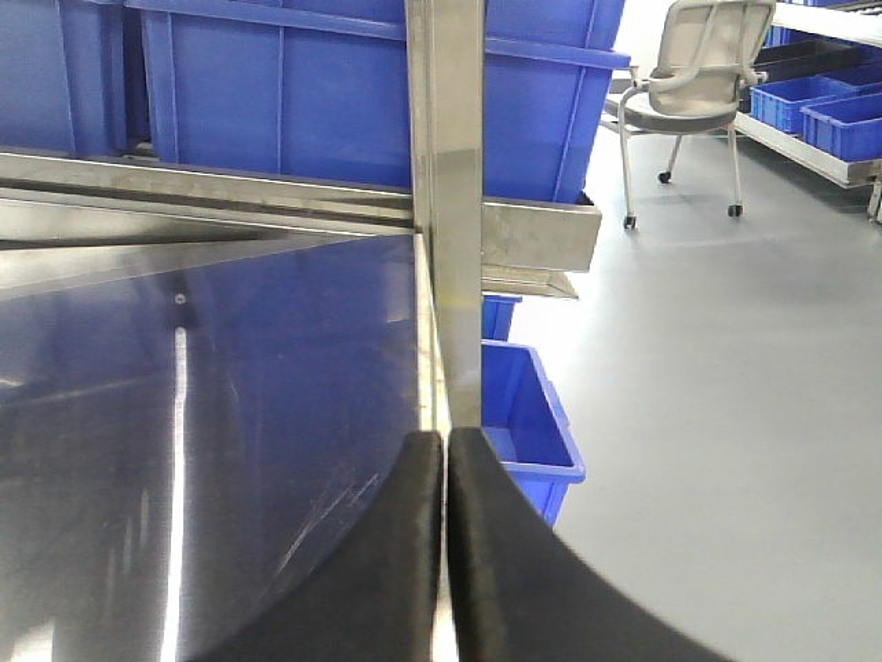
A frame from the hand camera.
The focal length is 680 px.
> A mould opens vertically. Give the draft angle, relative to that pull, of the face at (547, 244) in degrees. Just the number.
1
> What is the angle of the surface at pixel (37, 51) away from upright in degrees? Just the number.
6
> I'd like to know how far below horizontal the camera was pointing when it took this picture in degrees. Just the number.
28
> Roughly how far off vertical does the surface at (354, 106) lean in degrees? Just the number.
4
